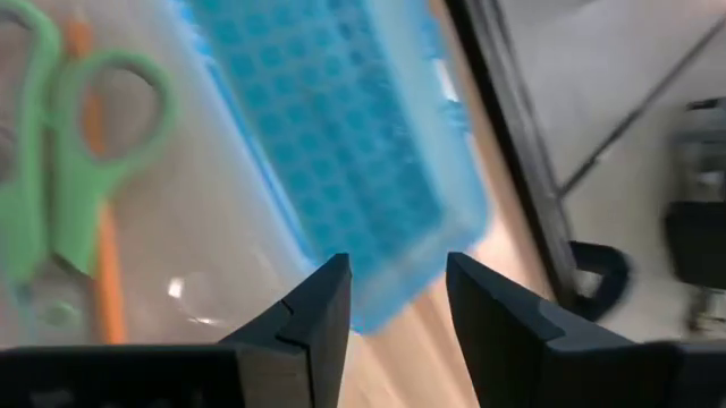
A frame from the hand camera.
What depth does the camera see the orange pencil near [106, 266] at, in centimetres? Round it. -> 15 centimetres
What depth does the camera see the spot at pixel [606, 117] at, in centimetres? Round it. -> 226 centimetres
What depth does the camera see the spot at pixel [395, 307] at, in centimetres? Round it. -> 26 centimetres
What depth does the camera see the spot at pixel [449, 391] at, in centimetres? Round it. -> 30 centimetres
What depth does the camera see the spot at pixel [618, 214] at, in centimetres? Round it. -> 228 centimetres
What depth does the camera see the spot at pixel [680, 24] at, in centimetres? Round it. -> 275 centimetres
